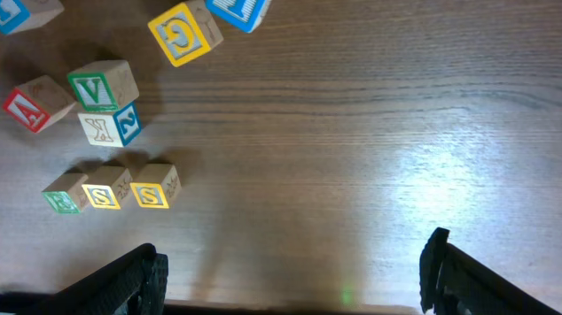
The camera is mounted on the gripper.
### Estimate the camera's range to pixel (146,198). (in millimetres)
Approximately 271 mm

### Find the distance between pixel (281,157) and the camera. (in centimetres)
Approximately 26.1 cm

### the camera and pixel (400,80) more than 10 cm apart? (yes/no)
Yes

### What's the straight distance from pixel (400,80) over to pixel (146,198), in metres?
Approximately 0.243 m

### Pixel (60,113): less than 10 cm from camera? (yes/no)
No

